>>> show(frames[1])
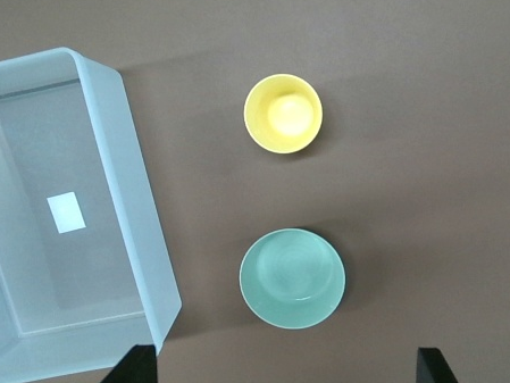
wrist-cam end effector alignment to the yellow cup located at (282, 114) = 0.030 m to the left; 0.116 m up
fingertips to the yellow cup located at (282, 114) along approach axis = 0.353 m
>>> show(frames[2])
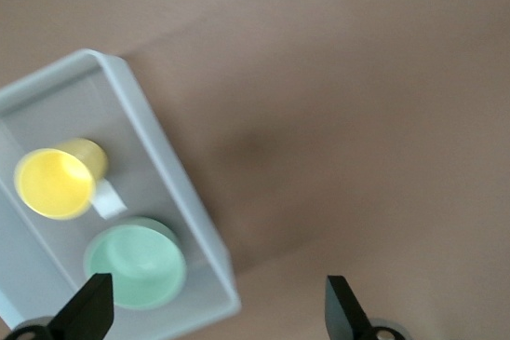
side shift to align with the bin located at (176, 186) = 0.062 m to the left
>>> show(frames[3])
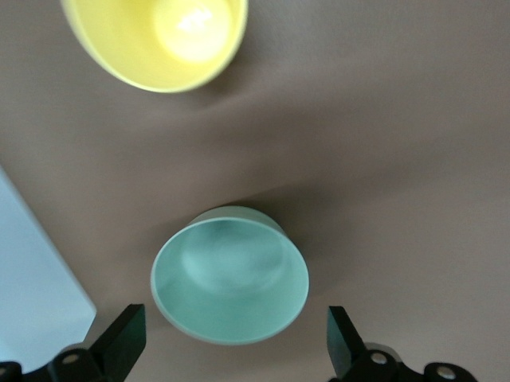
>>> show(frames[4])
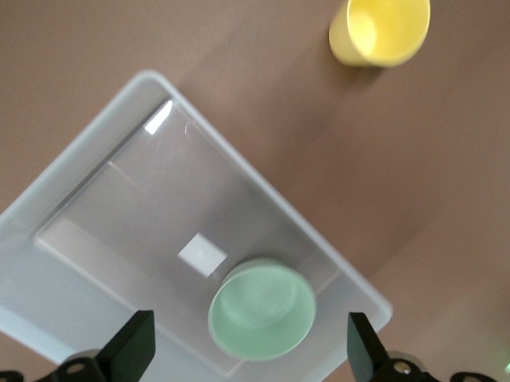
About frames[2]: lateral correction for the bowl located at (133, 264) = 0.145 m to the left
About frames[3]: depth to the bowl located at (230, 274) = 0.291 m
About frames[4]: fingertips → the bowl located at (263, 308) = 0.266 m
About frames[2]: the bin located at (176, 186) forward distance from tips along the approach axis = 0.221 m
